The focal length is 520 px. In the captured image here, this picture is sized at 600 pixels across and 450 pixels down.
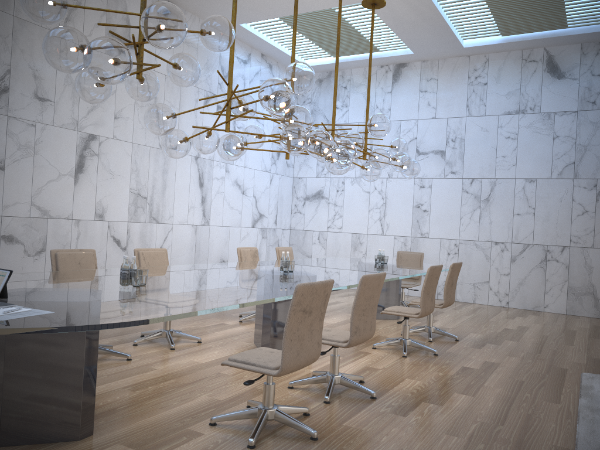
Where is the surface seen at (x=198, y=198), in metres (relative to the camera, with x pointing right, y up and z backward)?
(-1.88, 0.48, -9.61)

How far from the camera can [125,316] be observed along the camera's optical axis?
2.59m

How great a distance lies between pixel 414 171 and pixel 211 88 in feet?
15.0

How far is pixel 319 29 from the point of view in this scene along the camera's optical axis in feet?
32.4

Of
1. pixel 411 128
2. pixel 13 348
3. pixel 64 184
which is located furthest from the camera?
pixel 411 128

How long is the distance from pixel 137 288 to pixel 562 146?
872 centimetres

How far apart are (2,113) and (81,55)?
13.1 ft

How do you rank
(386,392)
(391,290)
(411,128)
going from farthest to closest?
(411,128) → (391,290) → (386,392)

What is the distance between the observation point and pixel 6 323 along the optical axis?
90.1 inches

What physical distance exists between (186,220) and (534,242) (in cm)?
652

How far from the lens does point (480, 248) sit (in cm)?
1033

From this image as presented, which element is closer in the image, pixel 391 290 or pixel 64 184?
pixel 64 184

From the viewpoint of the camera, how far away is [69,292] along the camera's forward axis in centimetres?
327

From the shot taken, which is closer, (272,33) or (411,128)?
(272,33)

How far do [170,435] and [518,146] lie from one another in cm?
894

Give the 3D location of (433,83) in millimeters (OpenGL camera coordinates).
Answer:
(2799, 2971, -10909)

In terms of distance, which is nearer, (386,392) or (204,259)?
(386,392)

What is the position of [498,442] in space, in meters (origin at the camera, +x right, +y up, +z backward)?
(1.30, -1.42, -3.40)

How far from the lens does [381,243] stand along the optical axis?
1137 centimetres

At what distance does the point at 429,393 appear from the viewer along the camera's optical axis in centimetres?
435

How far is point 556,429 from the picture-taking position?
3694 mm

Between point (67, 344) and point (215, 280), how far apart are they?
5.09 ft

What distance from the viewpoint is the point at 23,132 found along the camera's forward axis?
21.8 feet
